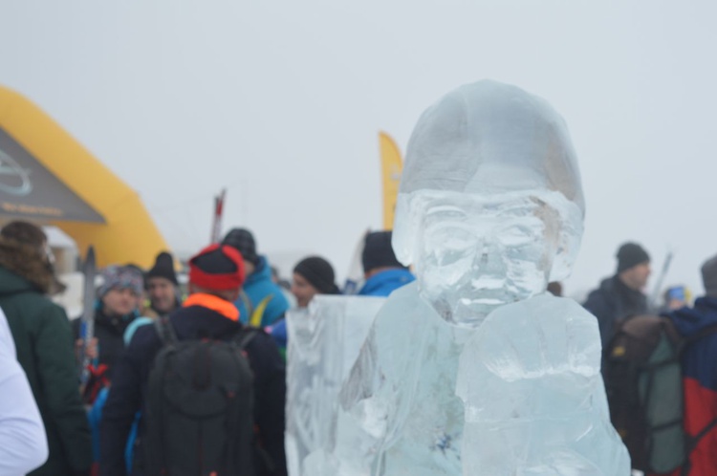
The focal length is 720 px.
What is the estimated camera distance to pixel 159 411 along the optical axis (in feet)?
8.05

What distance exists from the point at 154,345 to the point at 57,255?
16603mm

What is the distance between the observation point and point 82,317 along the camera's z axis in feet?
15.4

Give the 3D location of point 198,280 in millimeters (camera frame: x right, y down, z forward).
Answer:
(-655, 174, 2939)

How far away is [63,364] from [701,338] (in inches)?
106

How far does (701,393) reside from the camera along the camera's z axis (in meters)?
3.02

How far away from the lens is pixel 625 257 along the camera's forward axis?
16.3 ft

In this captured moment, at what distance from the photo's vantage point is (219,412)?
2469 mm

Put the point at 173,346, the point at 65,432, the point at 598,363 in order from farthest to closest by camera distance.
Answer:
the point at 65,432 → the point at 173,346 → the point at 598,363

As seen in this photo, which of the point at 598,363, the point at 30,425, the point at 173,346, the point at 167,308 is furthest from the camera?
the point at 167,308

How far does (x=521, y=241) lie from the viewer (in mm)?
1329

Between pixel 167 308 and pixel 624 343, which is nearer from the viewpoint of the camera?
pixel 624 343

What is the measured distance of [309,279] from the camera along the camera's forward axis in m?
3.71

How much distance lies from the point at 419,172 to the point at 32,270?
2.18 meters

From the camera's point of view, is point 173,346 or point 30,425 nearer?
point 30,425

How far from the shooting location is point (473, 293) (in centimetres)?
134

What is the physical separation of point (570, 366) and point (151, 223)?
890 centimetres

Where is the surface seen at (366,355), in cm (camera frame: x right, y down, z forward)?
(2, 25, 155)

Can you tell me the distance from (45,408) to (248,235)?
1.62m

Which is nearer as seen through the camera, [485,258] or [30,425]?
[485,258]

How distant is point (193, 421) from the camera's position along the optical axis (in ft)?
8.03

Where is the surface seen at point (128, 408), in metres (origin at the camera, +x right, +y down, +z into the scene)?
(-0.89, 0.66, 2.77)

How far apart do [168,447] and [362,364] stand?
120 centimetres
